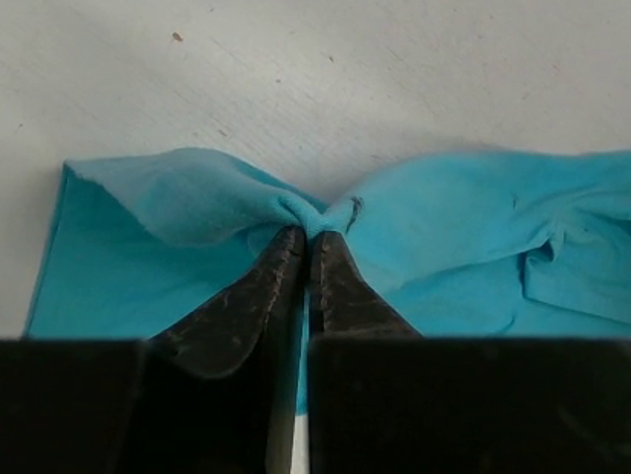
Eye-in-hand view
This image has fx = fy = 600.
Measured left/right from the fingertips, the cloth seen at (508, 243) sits 0.131 m right.
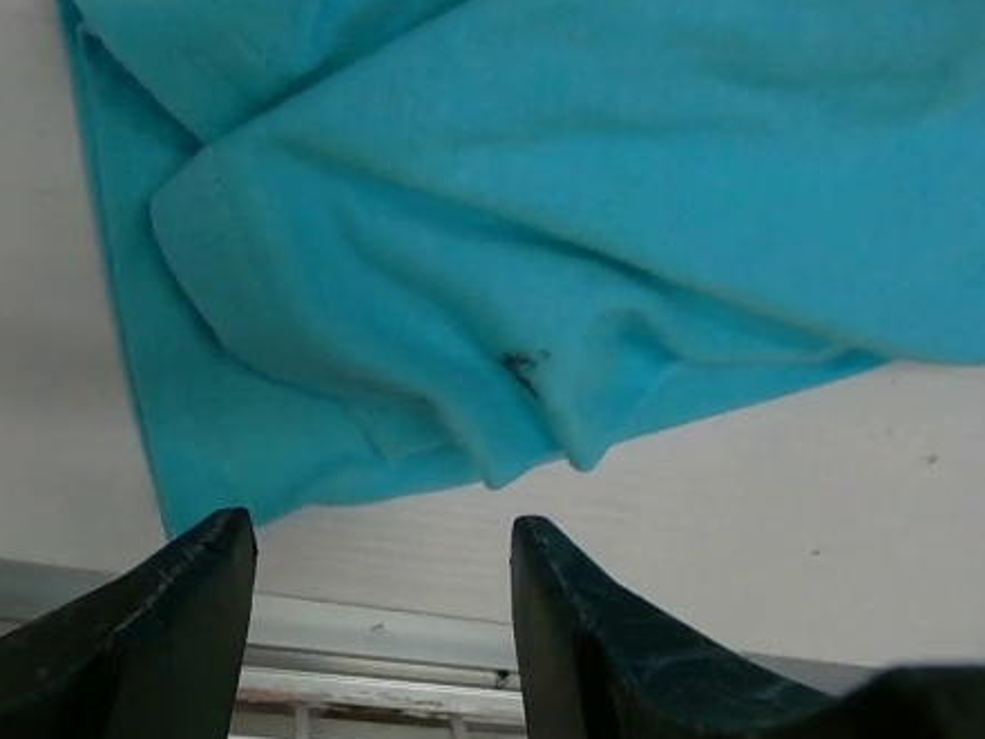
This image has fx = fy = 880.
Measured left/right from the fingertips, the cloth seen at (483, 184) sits 0.019 m right.
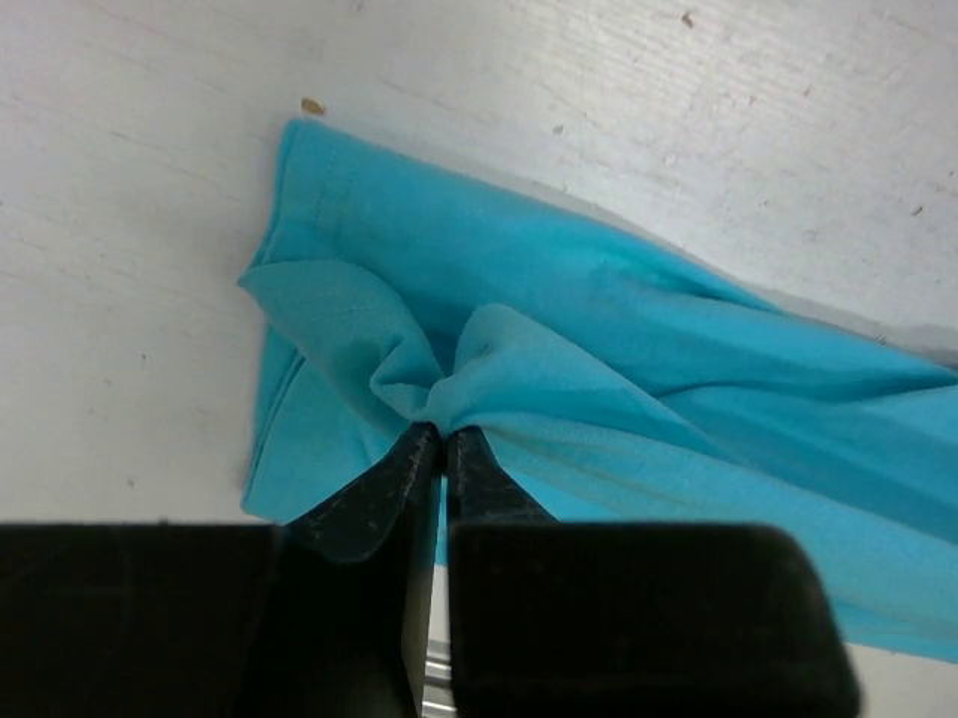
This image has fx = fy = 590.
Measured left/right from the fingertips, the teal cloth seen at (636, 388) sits 0.057 m right.
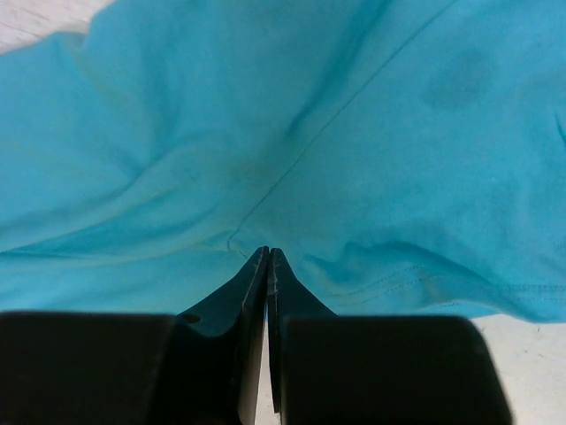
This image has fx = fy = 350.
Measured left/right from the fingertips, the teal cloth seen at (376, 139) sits 0.050 m right.
